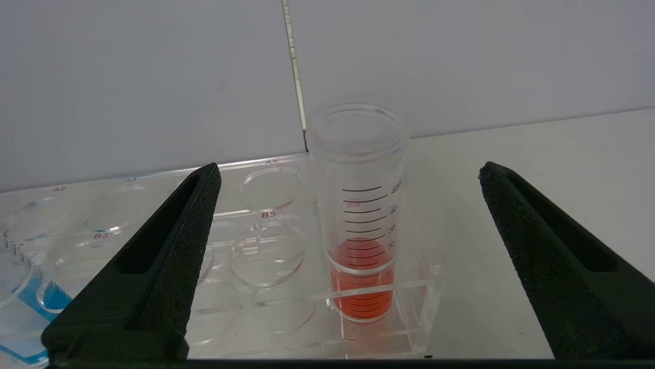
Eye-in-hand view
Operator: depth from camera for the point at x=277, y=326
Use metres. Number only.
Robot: 0.179
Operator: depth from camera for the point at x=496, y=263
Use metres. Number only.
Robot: 0.204
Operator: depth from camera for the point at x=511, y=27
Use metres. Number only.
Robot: 0.239
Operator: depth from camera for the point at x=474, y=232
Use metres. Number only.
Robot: 0.223
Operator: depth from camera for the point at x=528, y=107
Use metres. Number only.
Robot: 0.287
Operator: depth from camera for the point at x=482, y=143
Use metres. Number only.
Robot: 0.287
